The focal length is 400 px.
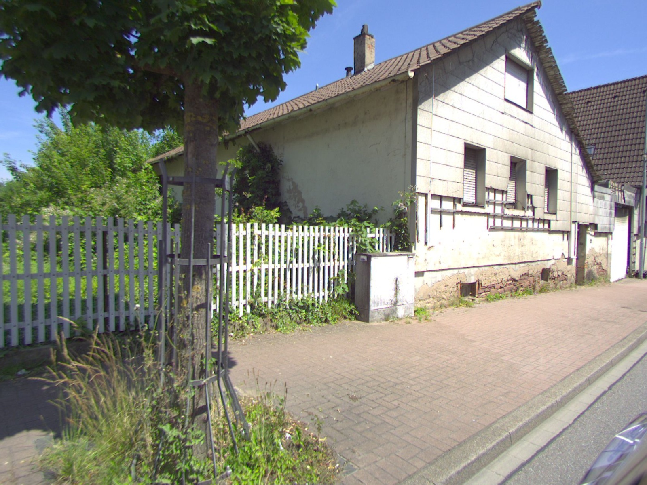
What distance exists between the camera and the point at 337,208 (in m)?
8.59

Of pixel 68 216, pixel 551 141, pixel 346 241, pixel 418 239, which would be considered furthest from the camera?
pixel 551 141

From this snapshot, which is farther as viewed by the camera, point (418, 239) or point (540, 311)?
point (540, 311)

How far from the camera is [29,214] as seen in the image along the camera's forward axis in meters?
3.69

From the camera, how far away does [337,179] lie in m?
8.53

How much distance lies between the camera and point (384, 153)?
24.8 feet

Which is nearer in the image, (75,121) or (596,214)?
(75,121)

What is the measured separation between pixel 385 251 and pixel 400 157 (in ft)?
5.43

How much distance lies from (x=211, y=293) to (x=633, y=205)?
19615mm

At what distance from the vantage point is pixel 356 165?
318 inches

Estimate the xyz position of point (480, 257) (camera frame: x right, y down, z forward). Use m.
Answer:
(3.36, 0.31, 8.77)

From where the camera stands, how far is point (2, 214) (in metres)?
3.58

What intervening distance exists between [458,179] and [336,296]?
140 inches

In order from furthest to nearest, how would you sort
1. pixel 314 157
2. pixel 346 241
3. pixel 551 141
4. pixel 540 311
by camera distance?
1. pixel 551 141
2. pixel 314 157
3. pixel 540 311
4. pixel 346 241

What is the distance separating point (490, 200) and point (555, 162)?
3.81 m

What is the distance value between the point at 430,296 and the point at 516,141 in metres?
4.67

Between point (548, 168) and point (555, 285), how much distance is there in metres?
3.21

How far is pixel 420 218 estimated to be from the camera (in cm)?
727

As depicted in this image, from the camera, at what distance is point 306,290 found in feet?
19.8

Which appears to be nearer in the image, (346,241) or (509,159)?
(346,241)

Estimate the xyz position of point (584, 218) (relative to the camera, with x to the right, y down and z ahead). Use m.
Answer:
(8.18, -0.75, 12.99)

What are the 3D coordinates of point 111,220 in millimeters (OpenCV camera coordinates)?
(-6669, -664, 12314)

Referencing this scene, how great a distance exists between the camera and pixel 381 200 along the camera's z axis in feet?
25.3
